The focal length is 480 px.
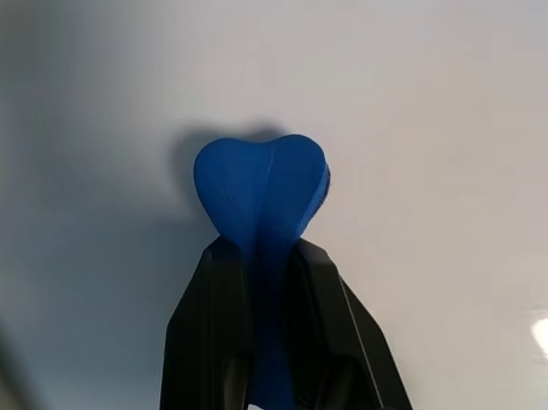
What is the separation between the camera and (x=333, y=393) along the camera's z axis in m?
0.089

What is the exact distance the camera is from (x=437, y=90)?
13.8 cm

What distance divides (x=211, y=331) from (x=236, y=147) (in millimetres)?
62

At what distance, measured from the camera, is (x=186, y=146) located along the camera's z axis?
5.85 inches

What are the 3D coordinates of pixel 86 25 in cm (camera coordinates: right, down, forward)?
(-5.7, -5.5, 14.3)

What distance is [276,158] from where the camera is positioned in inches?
5.13

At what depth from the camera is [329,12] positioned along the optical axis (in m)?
0.137

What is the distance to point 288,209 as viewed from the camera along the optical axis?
127 millimetres

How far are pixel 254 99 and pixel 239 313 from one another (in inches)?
2.95

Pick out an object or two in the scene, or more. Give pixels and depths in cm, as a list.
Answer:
- eraser [264, 189]: 12.8 cm

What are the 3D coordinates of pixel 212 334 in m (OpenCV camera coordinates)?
(-0.011, 0.023, 0.084)

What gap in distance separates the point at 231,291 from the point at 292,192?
40 mm

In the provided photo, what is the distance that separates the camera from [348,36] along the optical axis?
0.137 m

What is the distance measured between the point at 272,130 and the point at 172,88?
3.3cm

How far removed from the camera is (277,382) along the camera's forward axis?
121 mm
